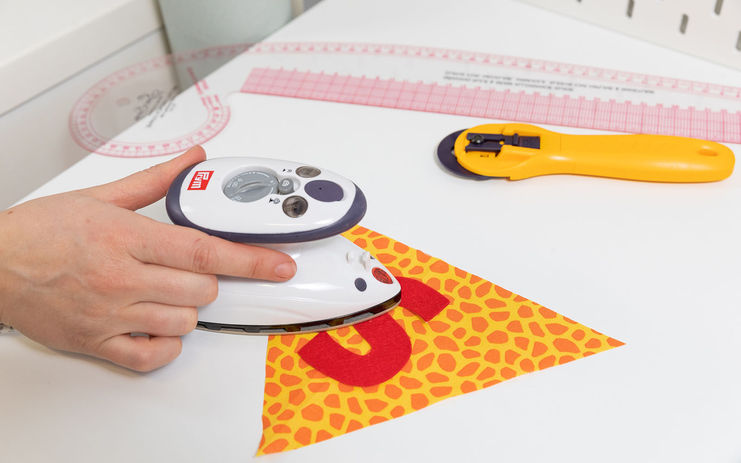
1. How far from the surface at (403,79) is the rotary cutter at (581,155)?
6.8 in
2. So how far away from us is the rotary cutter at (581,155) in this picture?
20.1 in
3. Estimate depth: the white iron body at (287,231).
15.6 in
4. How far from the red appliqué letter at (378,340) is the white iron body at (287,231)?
3.0 in
